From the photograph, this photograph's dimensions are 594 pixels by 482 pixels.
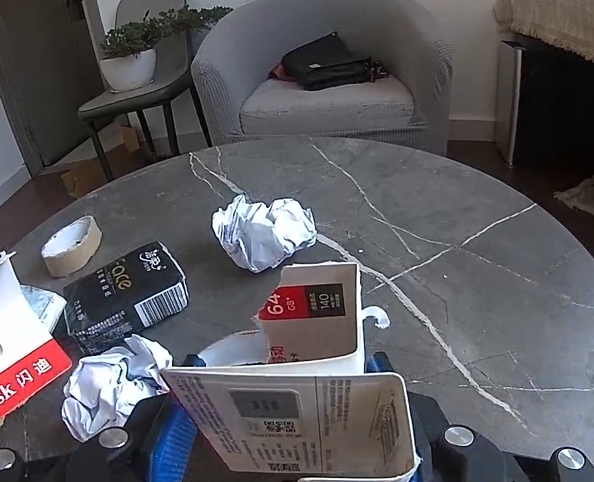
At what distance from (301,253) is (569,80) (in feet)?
4.687

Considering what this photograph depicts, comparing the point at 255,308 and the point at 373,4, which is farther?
the point at 373,4

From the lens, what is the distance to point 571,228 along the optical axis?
3.407ft

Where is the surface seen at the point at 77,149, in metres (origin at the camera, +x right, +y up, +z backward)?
(-1.456, 0.626, -2.301)

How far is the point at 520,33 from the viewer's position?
1145mm

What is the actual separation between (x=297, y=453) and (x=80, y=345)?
0.498 ft

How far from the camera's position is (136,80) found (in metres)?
1.313

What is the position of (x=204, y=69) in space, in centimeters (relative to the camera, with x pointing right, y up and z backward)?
(-23.9, 45.3, -94.9)

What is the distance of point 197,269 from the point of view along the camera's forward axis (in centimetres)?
25.1

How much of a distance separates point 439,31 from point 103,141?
7.210 ft

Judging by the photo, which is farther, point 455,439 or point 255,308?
point 255,308

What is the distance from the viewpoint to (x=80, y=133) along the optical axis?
7.888 feet

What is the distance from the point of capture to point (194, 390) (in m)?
0.084

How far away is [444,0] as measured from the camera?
50.05 inches

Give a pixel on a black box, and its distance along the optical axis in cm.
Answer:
(125, 295), 20.2 cm

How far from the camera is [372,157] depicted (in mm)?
351

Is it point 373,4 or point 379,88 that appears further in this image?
point 373,4

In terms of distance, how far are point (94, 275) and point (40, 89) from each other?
2.525 meters
